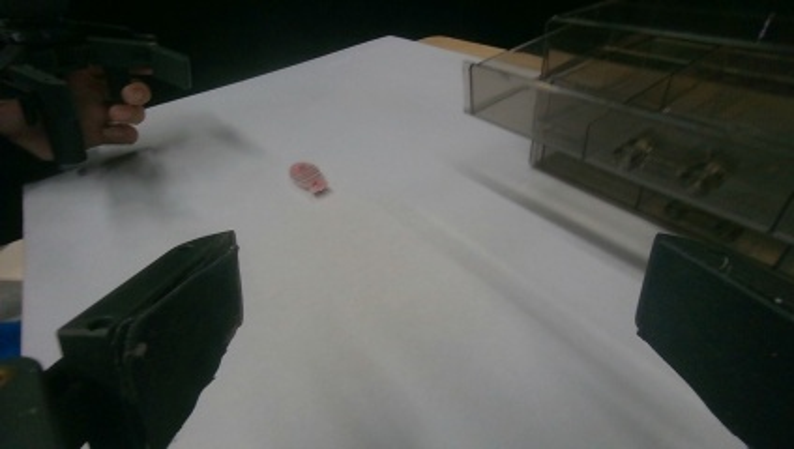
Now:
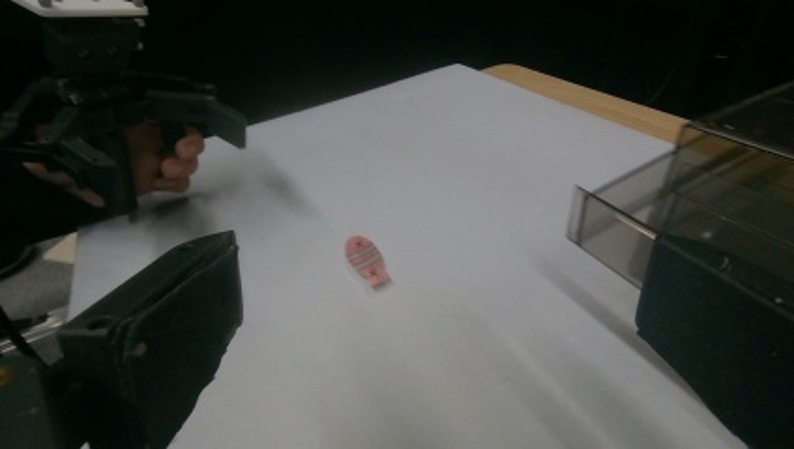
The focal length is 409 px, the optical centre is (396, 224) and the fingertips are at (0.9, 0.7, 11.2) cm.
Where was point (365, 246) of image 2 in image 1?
[307, 168]
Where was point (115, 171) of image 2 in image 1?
[66, 87]
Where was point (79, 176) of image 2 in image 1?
[29, 98]
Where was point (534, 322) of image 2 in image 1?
[453, 204]
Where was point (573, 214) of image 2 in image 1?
[466, 91]
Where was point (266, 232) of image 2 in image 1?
[217, 171]
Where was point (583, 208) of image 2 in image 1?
[470, 79]
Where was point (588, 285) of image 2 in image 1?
[498, 176]
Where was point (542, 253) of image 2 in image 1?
[460, 161]
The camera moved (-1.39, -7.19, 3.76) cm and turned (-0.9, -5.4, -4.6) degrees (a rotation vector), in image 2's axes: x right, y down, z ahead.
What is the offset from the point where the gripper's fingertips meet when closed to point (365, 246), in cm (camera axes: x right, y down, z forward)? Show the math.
Match in image 1: (307, 168)
Lens distortion: small
With the camera's turn undone = (307, 168) rotated by (0.9, 5.4, 4.6) degrees = (351, 157)
Parallax in y = 157 - 246 = -89 px
Pixels from centre = 157 - 224 = -67 px
Depth = (focal length * move down - pixels from centre * move ahead) / parallax = (409 * (-7.19) - (-67) * 3.76) / (-89) = (-2940.71 - (-251.92)) / (-89) = -2688.79 / (-89) = 30.2 cm
Right of the camera = (x - centre x) * depth / focal length = (365 - 396) * 30.2 / 409 = -2.3 cm
Down from the camera = (y - centre y) * depth / focal length = (246 - 224) * 30.2 / 409 = 1.6 cm
Offset = (right, down, depth) - fingertips = (-2.3, 1.6, 30.2) - (0.9, 0.7, 11.2) = (-3.2, 0.9, 19.0) cm
Is that point where the fingertips would close? no
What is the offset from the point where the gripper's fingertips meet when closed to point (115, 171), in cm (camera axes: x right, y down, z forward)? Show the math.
Match in image 1: (66, 87)
Lens distortion: small
With the camera's turn undone = (66, 87) rotated by (0.9, 5.4, 4.6) degrees = (135, 66)
Parallax in y = 66 - 171 = -105 px
Pixels from centre = 66 - 224 = -158 px
Depth = (focal length * move down - pixels from centre * move ahead) / parallax = (409 * (-7.19) - (-158) * 3.76) / (-105) = (-2940.71 - (-594.08)) / (-105) = -2346.63 / (-105) = 22.3 cm
Right of the camera ~ -15.5 cm
Down from the camera ~ -2.9 cm
Offset = (right, down, depth) - fingertips = (-15.5, -2.9, 22.3) - (0.9, 0.7, 11.2) = (-16.4, -3.6, 11.1) cm
Is that point where the fingertips would close? no
